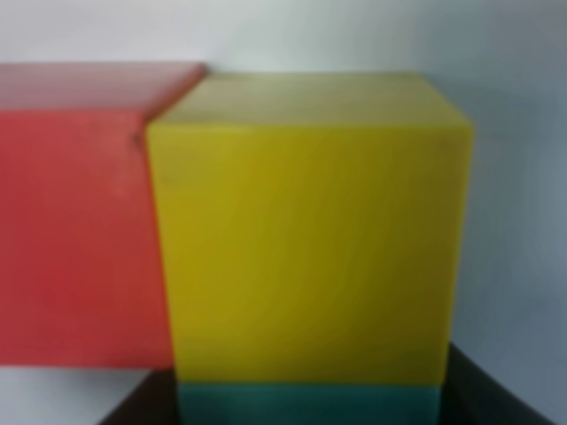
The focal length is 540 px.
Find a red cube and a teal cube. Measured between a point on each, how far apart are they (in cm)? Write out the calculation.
Red cube: pixel (81, 230), depth ≈ 8.0 cm
Teal cube: pixel (309, 403), depth ≈ 9.1 cm
Gap across the image ≈ 4.5 cm
Depth gap = 9.1 − 8.0 = 1.1 cm
Distance = √(gap across the image² + depth gap²) = √(4.5² + 1.1²) = 4.6 cm
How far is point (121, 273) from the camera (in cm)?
8.3
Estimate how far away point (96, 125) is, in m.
0.07
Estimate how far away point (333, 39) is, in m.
0.10
